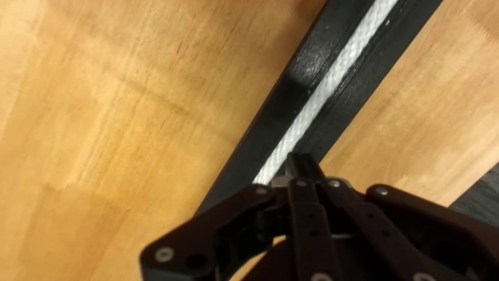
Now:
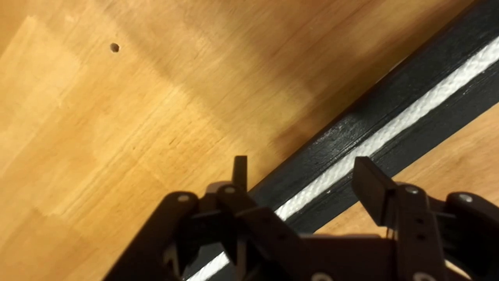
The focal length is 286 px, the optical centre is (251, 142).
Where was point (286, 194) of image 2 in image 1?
[336, 45]
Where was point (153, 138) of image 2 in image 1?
[156, 51]
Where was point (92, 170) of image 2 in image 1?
[97, 115]
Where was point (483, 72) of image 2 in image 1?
out of view
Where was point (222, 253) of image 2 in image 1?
[275, 150]
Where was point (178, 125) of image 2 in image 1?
[181, 25]
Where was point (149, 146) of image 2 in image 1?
[154, 63]
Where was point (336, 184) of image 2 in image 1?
[394, 11]
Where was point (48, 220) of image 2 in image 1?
[65, 193]
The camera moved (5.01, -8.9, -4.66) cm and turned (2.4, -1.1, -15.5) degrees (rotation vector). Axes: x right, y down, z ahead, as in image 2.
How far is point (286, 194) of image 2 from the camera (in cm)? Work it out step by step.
Match in image 1: (336, 45)
Lens distortion: small
With the camera's turn undone = (336, 45) rotated by (-2.4, 1.1, 15.5) degrees = (362, 84)
Shift in y = 84 - 194 = -110 px
Pixels from centre = 84 - 142 = -58 px
Depth = (focal length · move down - pixels from centre · move ahead) / shift = (286 · (-8.9) - (-58) · (-4.66)) / (-110) = (-2545.4 - 270.28) / (-110) = -2815.68 / (-110) = 25.6 cm
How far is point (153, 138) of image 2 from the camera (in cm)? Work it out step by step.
Match in image 1: (156, 51)
Lens distortion: small
With the camera's turn undone = (156, 51) rotated by (-2.4, 1.1, 15.5) degrees = (189, 44)
Shift in y = 44 - 138 = -94 px
Pixels from centre = 44 - 142 = -98 px
Depth = (focal length · move down - pixels from centre · move ahead) / shift = (286 · (-8.9) - (-98) · (-4.66)) / (-94) = (-2545.4 - 456.68) / (-94) = -3002.08 / (-94) = 31.9 cm
